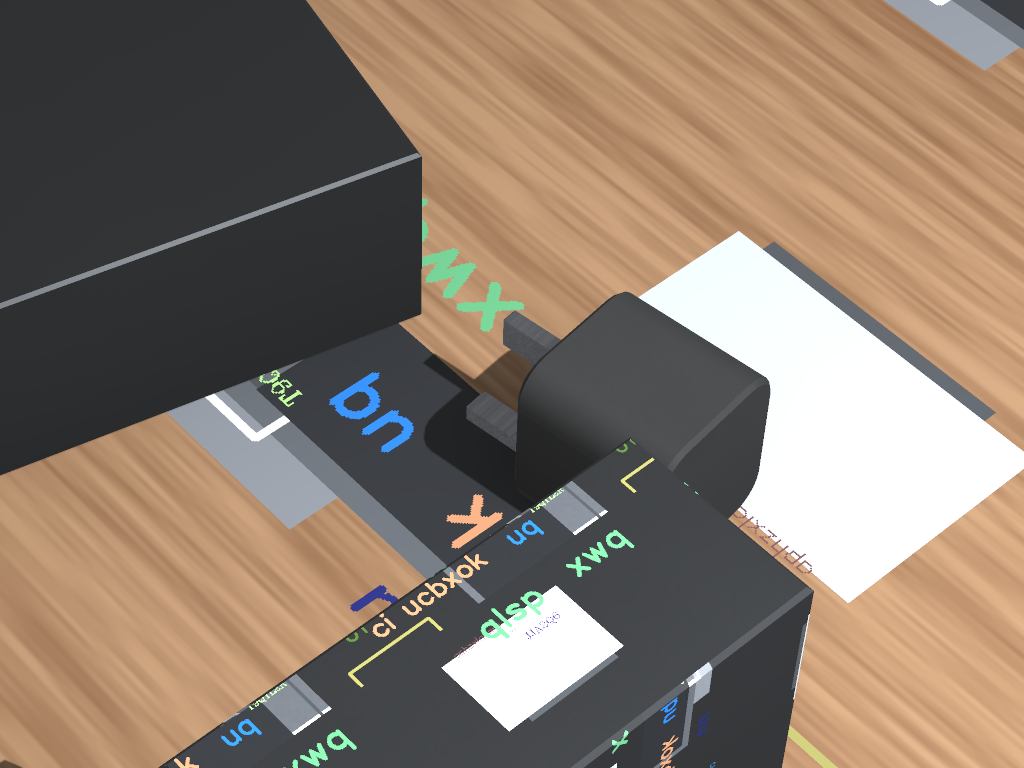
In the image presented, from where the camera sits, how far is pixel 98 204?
23.53 inches

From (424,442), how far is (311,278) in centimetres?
4.5

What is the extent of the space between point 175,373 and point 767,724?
0.830 feet

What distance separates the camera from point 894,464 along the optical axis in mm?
625

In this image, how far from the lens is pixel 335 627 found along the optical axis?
23.28 inches

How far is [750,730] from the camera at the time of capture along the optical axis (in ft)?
1.305

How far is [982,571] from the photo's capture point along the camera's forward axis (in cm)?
60.6

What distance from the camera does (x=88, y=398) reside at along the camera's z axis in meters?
0.612

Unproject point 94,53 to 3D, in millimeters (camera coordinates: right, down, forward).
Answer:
(-96, -76, 629)

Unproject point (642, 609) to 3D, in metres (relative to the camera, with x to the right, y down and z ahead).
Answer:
(0.018, 0.031, 0.379)

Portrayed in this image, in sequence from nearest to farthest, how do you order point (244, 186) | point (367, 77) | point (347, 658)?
point (347, 658) < point (244, 186) < point (367, 77)

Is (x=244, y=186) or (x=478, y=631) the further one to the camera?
(x=244, y=186)

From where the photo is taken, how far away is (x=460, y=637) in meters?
0.375

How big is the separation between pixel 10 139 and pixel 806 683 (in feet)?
0.698

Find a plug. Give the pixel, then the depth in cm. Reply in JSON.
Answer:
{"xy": [626, 397], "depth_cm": 57.9}

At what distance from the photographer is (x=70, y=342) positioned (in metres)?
0.596

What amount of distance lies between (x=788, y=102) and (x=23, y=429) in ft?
0.719

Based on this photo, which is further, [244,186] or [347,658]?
[244,186]
